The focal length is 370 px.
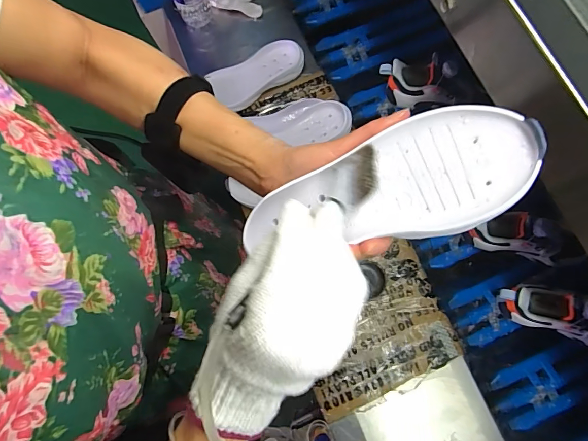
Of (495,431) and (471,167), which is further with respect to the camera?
(495,431)

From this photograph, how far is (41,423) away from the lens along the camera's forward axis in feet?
0.565

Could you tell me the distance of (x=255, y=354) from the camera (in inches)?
7.62

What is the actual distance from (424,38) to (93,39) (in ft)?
2.029

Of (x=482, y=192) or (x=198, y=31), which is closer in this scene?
(x=482, y=192)

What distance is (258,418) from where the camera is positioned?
0.802 feet

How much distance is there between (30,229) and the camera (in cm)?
17.9

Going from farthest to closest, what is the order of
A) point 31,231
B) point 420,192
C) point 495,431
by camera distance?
point 495,431
point 420,192
point 31,231

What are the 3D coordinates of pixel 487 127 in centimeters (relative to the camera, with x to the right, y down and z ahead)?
(13.0, -6.2, 24.5)

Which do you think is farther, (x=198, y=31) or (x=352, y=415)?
(x=198, y=31)

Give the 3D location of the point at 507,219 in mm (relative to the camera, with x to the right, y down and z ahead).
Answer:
(344, 0, 581)

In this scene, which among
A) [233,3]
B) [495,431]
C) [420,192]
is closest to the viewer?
[420,192]

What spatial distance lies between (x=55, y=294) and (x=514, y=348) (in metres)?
0.832

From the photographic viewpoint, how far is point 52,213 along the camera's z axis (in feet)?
0.619

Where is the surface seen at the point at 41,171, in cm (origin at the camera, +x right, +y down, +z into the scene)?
(-12.7, -2.5, 19.2)

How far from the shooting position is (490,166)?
246mm

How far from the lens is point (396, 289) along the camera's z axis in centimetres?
59.6

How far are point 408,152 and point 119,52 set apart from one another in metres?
0.266

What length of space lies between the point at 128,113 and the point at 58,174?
0.578 ft

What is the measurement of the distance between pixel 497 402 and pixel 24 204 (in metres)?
0.672

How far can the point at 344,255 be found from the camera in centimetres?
23.3

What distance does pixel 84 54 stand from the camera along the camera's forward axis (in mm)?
325

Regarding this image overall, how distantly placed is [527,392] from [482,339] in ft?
0.329
